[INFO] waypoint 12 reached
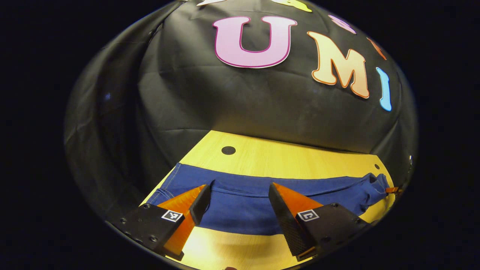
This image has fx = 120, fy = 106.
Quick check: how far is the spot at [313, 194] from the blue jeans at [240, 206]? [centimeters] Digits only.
19.3
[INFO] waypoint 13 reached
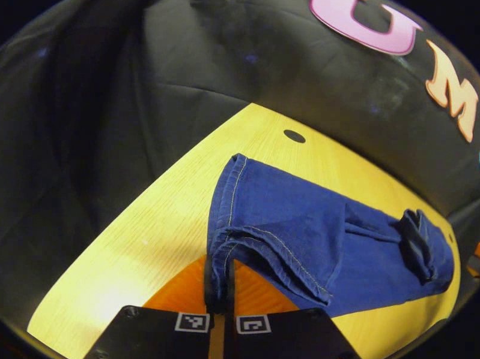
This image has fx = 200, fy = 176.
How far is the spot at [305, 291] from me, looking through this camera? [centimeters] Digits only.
13.2
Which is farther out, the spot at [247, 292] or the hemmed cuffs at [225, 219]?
hemmed cuffs at [225, 219]
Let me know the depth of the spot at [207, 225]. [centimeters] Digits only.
17.4
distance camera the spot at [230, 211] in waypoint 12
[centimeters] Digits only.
20.9
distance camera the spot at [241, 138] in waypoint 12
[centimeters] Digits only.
48.4
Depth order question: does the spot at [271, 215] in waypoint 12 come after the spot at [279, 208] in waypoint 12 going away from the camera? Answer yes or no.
Yes.
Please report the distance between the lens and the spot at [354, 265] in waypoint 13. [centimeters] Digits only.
17.1
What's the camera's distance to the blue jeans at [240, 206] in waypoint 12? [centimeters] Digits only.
22.4
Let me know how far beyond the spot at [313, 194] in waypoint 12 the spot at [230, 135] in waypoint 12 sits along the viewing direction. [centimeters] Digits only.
26.5
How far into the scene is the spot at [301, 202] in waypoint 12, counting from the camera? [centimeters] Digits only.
8.2
